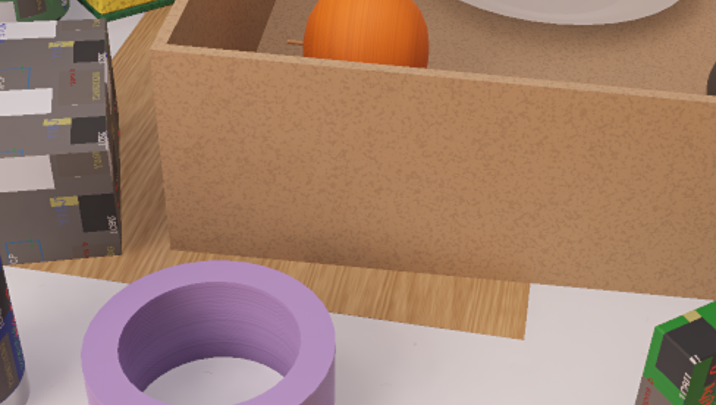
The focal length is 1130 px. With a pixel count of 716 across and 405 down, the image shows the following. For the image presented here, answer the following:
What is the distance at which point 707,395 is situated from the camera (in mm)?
473

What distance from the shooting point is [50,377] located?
0.529 meters

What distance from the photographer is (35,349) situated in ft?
1.783

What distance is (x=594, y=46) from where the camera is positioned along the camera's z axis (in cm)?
78.4

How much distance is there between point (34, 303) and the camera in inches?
22.40

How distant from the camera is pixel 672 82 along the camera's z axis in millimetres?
748

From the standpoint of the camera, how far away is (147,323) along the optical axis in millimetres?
507

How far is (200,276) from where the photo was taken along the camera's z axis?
1.688ft

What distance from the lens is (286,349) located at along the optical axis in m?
0.517
